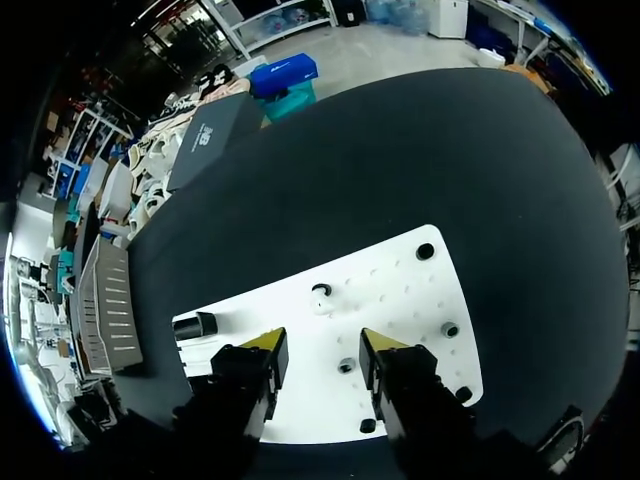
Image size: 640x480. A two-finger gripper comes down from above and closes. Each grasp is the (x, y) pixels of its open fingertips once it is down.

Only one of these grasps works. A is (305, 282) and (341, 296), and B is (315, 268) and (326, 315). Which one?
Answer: A

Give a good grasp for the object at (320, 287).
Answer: [[298, 286], [344, 296]]

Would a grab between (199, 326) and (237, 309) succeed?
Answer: Yes

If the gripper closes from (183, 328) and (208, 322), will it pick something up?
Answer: No

